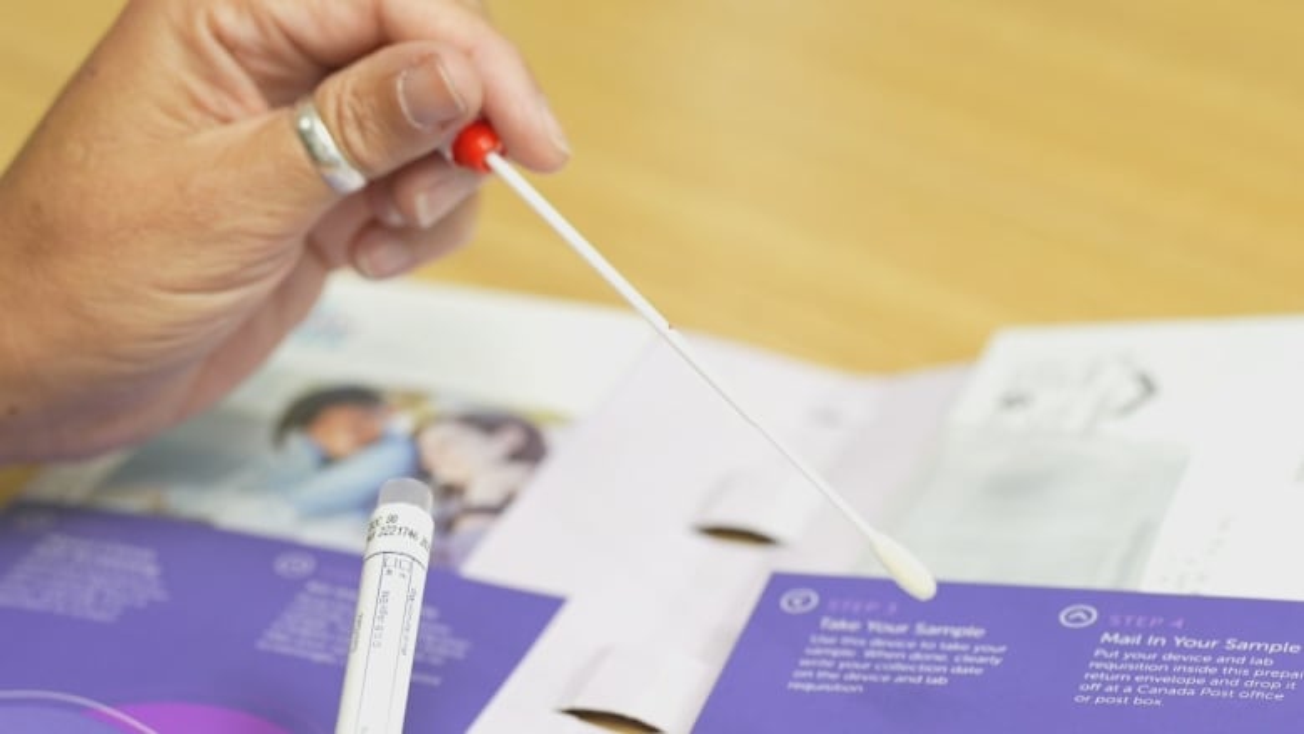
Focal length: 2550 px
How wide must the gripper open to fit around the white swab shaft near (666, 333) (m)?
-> 0.003 metres
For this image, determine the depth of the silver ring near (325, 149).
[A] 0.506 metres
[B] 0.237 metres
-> [A] 0.506 metres
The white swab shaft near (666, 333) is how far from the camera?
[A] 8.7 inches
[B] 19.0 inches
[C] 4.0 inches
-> [B] 19.0 inches
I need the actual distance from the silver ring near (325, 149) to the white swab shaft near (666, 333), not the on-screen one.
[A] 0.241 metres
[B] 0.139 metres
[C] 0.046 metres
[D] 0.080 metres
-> [D] 0.080 metres
